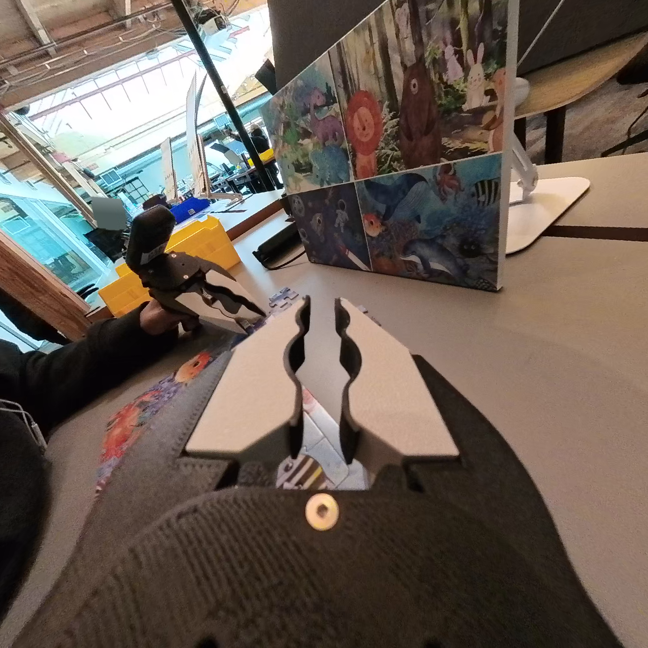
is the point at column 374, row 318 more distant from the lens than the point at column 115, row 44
no

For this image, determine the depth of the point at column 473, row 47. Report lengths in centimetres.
17.0 cm

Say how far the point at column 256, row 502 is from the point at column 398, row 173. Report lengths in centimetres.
28.1 cm

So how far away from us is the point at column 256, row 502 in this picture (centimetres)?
5.1 cm

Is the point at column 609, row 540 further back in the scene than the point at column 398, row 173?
no

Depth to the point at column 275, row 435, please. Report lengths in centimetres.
6.8 cm

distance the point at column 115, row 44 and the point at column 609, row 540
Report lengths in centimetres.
706.2 cm

